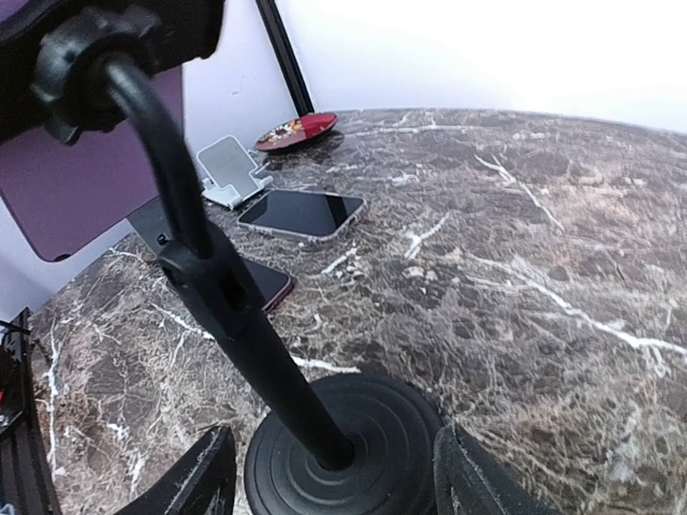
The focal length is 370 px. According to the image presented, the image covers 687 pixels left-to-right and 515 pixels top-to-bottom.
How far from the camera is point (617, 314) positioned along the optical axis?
18.6 cm

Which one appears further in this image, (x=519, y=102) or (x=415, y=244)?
(x=519, y=102)

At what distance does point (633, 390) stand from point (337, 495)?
16.9 cm

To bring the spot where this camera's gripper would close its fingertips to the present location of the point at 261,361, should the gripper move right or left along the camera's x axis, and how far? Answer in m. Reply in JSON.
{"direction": "left", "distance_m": 0.022}

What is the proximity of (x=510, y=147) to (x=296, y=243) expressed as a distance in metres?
0.28

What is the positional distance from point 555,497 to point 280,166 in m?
0.54

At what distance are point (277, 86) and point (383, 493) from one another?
811mm

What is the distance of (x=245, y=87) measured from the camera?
0.71 metres

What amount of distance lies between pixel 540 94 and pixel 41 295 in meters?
0.89

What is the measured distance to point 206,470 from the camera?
72mm

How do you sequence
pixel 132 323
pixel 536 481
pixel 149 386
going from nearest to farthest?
pixel 536 481, pixel 149 386, pixel 132 323

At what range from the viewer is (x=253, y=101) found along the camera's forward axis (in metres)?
0.73

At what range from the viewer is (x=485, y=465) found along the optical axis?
0.222 feet

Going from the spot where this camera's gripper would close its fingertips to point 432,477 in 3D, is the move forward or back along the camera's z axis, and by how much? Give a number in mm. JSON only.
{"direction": "forward", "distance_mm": 53}

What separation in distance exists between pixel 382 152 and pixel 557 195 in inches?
9.71

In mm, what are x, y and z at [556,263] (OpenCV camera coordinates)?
(165, 3, 238)

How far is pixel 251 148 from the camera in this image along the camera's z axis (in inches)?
29.87

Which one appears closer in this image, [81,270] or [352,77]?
[81,270]

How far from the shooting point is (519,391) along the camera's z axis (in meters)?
0.18

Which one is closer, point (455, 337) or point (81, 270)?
point (455, 337)

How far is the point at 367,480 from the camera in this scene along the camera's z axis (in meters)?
0.15

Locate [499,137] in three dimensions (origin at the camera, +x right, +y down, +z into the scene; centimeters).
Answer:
(21.4, -15.5, 42.3)

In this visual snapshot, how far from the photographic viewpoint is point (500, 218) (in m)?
0.30

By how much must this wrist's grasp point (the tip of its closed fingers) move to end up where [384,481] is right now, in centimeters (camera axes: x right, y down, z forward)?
(2.4, 5.4, 5.9)

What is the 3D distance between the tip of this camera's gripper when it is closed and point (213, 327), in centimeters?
4.7

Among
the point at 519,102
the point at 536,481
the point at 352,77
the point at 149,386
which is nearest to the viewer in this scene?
the point at 536,481

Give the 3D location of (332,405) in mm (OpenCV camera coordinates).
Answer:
(-1, 81, 194)
